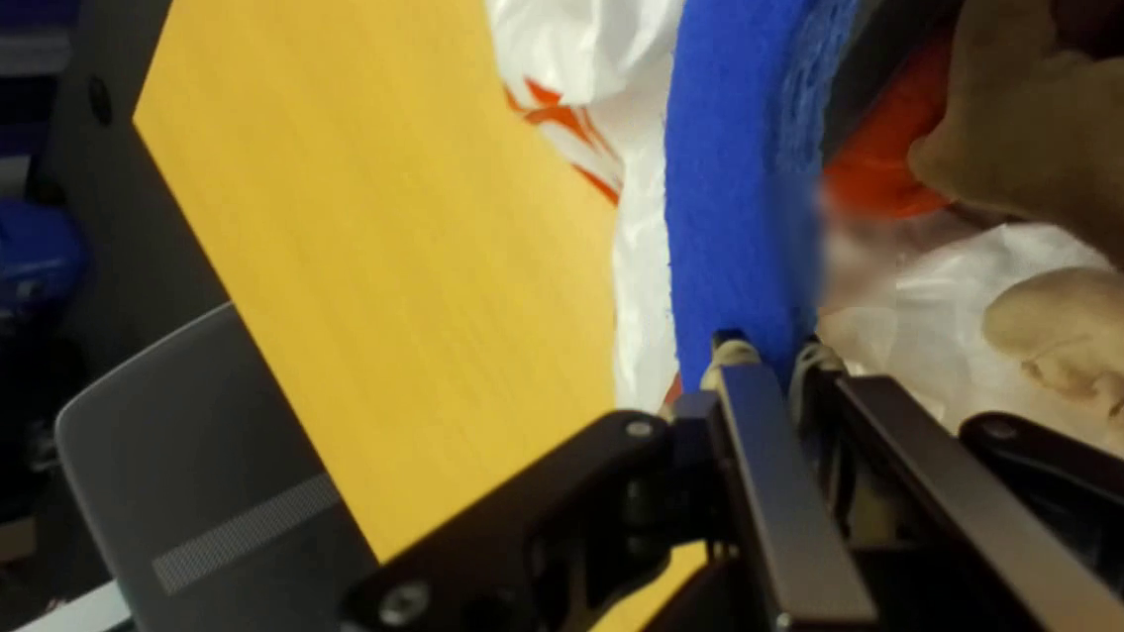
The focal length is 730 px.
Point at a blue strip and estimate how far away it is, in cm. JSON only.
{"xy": [738, 147], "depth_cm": 15.7}
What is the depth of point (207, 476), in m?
0.736
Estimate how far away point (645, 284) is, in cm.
28.0
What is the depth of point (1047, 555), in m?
0.084
